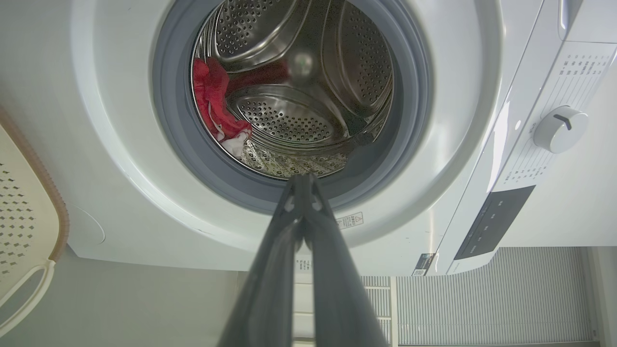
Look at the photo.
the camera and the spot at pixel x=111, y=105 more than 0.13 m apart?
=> yes
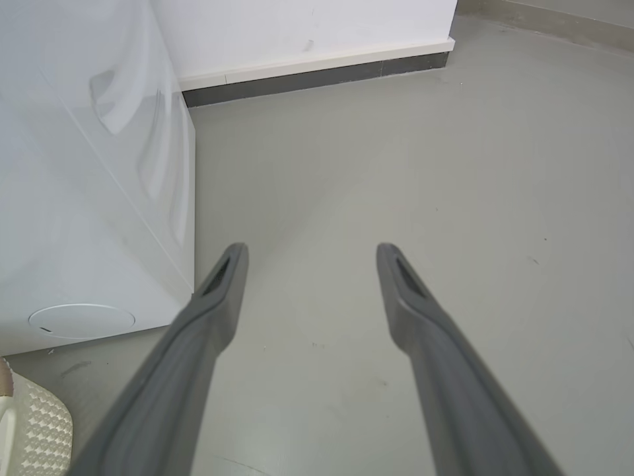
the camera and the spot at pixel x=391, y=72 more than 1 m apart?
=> no
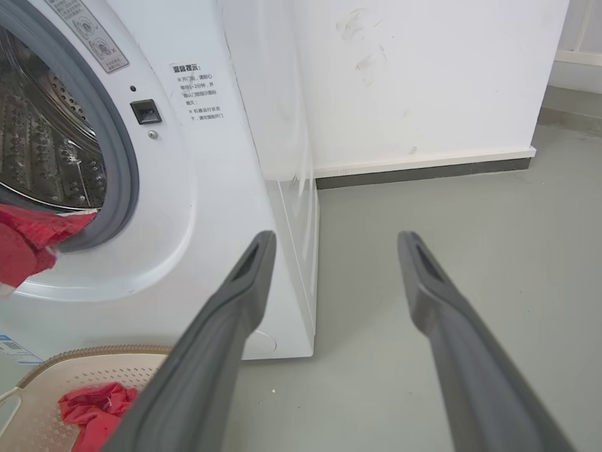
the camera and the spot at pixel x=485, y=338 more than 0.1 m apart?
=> no
